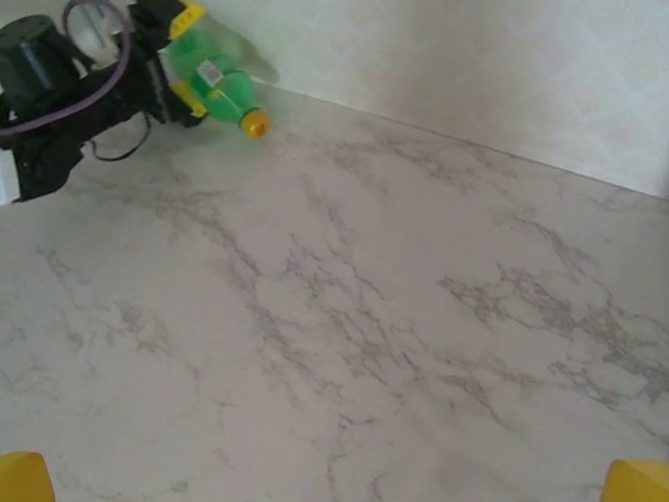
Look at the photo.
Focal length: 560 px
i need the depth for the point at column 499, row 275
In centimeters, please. around 48.7 centimeters
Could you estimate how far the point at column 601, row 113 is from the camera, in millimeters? around 477 millimeters
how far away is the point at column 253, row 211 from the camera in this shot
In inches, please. around 22.9 inches
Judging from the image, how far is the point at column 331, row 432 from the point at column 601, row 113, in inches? around 13.7 inches
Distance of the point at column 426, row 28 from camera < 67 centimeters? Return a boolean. true
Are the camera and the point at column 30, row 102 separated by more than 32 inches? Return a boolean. false
